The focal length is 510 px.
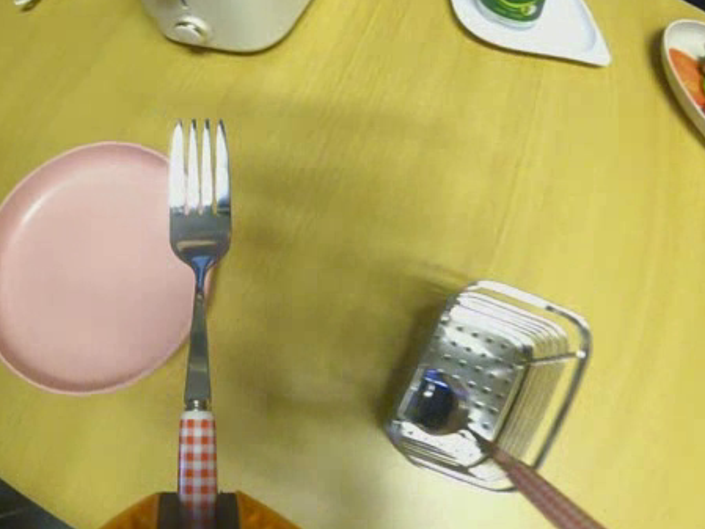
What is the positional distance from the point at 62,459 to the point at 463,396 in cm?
28.1

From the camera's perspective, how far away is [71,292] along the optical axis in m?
0.334

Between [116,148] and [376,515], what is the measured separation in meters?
0.354

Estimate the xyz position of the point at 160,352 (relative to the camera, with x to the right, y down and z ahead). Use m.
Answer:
(-0.125, 0.067, 0.317)

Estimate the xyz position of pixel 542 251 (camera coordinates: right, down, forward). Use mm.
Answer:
(134, -12, 344)

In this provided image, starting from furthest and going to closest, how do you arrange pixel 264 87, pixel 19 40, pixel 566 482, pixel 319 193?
1. pixel 19 40
2. pixel 264 87
3. pixel 319 193
4. pixel 566 482

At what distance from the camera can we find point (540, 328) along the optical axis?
29.3cm

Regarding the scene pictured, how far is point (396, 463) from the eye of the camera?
0.300 metres

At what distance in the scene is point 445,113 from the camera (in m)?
0.382

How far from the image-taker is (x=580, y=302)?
1.088 feet

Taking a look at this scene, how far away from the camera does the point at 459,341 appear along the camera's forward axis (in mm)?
318

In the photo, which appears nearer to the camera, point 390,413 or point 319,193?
point 390,413

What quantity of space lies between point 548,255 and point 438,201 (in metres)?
0.088

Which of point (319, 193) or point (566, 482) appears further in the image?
point (319, 193)

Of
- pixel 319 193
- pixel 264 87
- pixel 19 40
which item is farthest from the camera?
pixel 19 40

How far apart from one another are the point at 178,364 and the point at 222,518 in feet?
0.733

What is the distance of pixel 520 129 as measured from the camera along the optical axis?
1.233ft

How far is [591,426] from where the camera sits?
0.304 meters

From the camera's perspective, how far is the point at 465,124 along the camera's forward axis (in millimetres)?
378

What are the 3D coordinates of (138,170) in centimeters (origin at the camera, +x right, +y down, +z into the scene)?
(-15.8, -8.5, 36.2)

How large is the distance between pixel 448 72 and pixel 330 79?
0.098 m

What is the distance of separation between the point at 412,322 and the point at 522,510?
16.1cm
